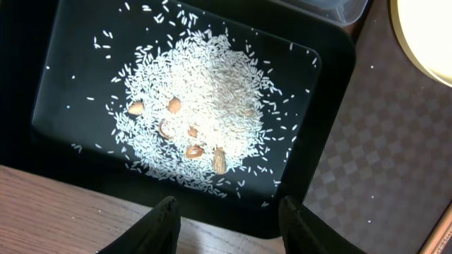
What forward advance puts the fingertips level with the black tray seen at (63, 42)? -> 5.9in
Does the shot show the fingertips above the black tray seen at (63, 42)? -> No
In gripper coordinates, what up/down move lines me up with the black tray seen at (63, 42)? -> Up by 2.0in
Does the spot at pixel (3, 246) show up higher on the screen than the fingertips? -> No
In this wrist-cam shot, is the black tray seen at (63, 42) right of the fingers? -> No
